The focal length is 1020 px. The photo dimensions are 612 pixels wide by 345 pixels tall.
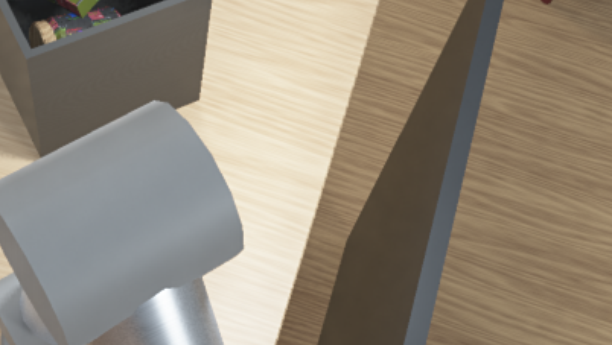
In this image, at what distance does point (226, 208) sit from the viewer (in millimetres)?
525

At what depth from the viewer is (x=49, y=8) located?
1230 millimetres

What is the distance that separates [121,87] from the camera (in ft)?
3.561

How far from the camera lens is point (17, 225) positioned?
0.487 meters

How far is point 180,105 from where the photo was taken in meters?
1.195

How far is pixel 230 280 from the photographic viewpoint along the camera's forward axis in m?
1.115

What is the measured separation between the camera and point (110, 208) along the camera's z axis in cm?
49.8
